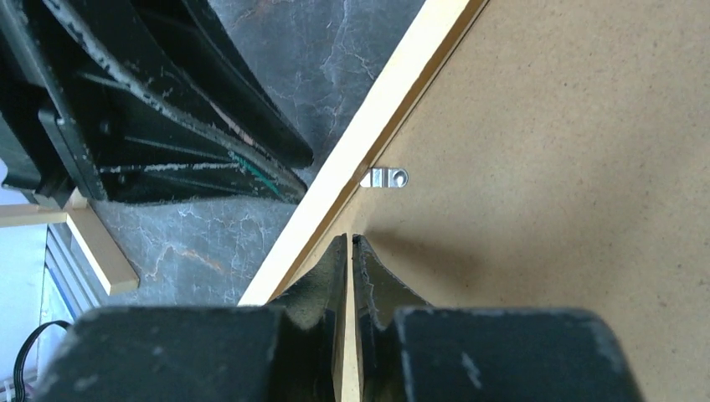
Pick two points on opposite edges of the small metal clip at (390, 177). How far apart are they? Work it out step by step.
Physical size ≈ 1.9 cm
Edges: (364, 177), (408, 178)
Size in pixels = √((408 - 364)² + (178 - 177)²) = 44 px
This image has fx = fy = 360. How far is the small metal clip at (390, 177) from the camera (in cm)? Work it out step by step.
Distance = focal length × physical size / size in pixels = 360 × 1.9 / 44 = 15.5 cm
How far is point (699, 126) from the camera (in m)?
0.092
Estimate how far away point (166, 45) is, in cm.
13.0
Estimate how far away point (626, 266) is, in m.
0.103
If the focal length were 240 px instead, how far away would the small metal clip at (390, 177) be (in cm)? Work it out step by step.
Distance = focal length × physical size / size in pixels = 240 × 1.9 / 44 = 10.4 cm
